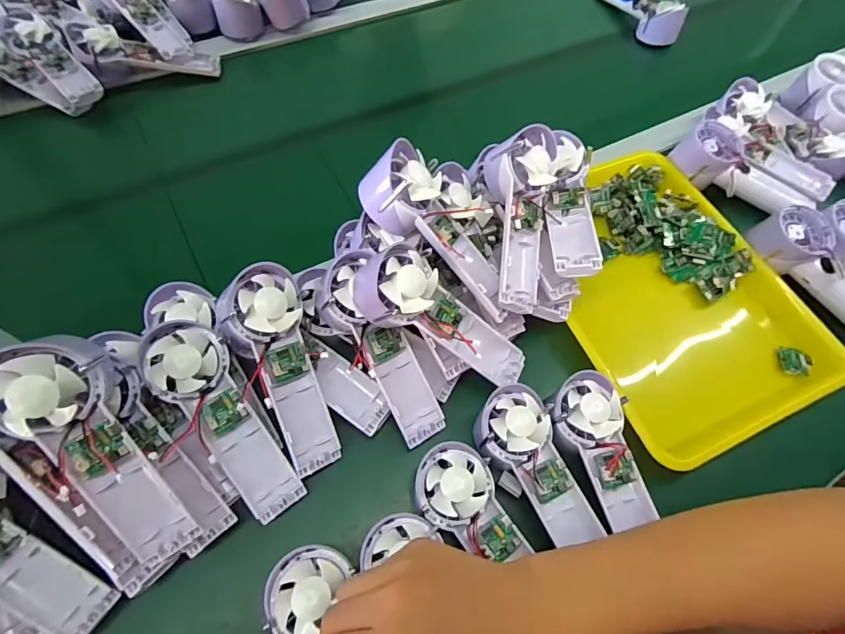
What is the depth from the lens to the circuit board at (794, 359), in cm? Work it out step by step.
Edge pixels: (777, 360), (811, 360)
Real size across the line of sight ≈ 3.6 cm
Size in pixels = 811 − 777 = 34 px
Focal length ≈ 450 px
Distance = focal length × real size ÷ size in pixels = 450 × 3.6 ÷ 34 = 47.6 cm
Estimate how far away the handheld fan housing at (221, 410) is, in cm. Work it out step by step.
Edge pixels: (156, 326), (292, 505)
Real size across the line of sight ≈ 18.4 cm
Size in pixels = √((292 − 156)² + (505 − 326)²) = 225 px
Distance = focal length × real size ÷ size in pixels = 450 × 18.4 ÷ 225 = 36.8 cm
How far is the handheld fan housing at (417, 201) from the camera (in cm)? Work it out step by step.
Edge pixels: (357, 192), (507, 313)
Real size across the line of sight ≈ 17.3 cm
Size in pixels = √((507 − 357)² + (313 − 192)²) = 193 px
Distance = focal length × real size ÷ size in pixels = 450 × 17.3 ÷ 193 = 40.3 cm
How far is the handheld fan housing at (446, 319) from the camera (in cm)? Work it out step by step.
Edge pixels: (372, 256), (506, 385)
Real size across the line of sight ≈ 16.4 cm
Size in pixels = √((506 − 372)² + (385 − 256)²) = 186 px
Distance = focal length × real size ÷ size in pixels = 450 × 16.4 ÷ 186 = 39.7 cm
